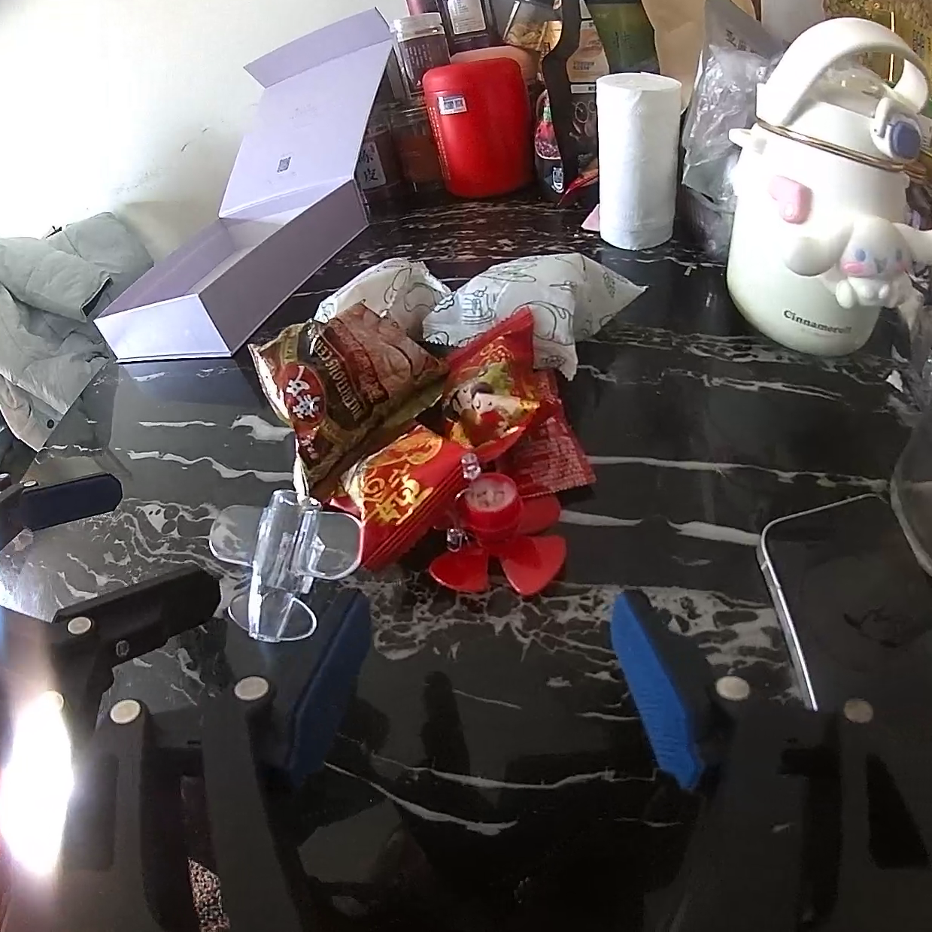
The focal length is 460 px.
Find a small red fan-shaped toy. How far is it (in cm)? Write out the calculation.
Pixel: (496, 523)
Opposite edges: (456, 519), (564, 555)
Size in pixels = sqrt((564 - 456)^2 + (555 - 519)^2) = 114 px
Actual size: about 4.0 cm
Distance = focal length * actual size / size in pixels = 460 * 4.0 / 114 = 16.1 cm
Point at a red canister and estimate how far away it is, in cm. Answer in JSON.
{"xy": [479, 111], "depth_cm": 34.7}
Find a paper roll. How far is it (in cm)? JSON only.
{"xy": [638, 104], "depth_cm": 20.5}
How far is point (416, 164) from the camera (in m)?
0.453
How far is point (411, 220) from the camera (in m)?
0.417
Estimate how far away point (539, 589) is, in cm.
15.4
